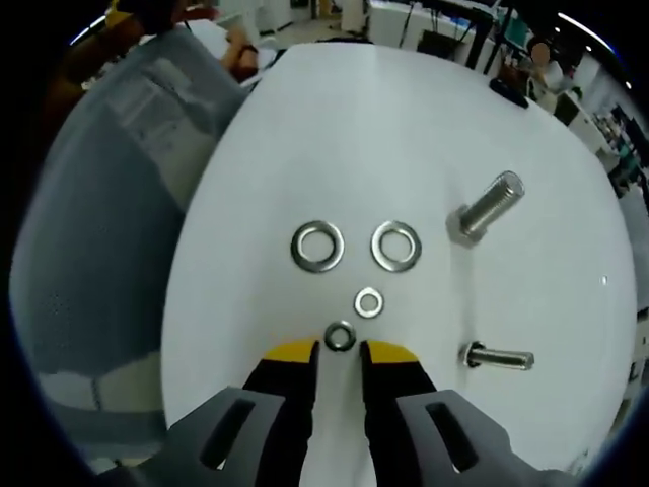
Give the 3D distance separating the surface at column 342, row 126 and the table @ column 406, row 133.

About 6.3 cm

Guess how far the surface at column 463, row 160 is from the lens.

About 17.0 cm

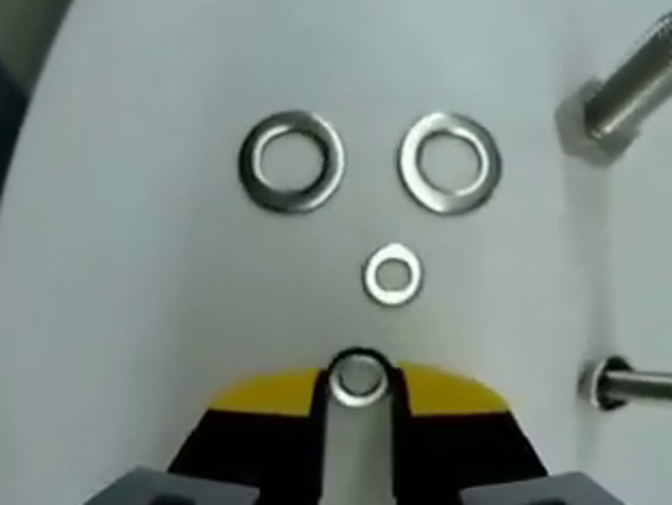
Give the 3D distance separating the small bolt @ column 655, row 390 and the large bolt @ column 634, row 87.

About 8.9 cm

Guess how far the large bolt @ column 634, row 87 is from the lens.

About 10.9 cm

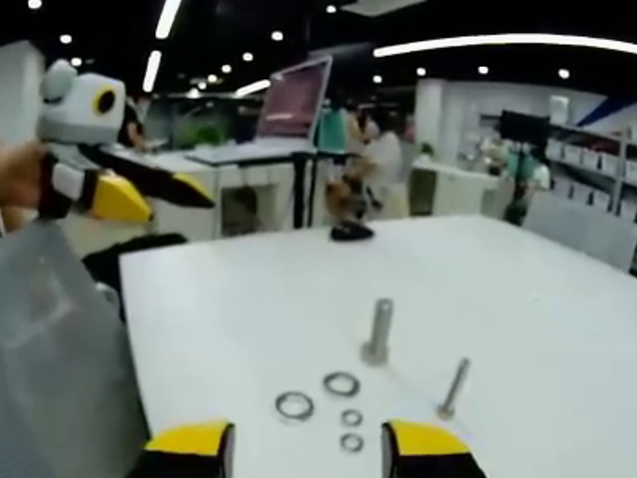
Give the 3D distance separating the large washers @ column 294, row 405 and the surface at column 218, row 232.

About 209.5 cm

Guess how far the surface at column 256, row 212 is from the lens.

About 263.7 cm

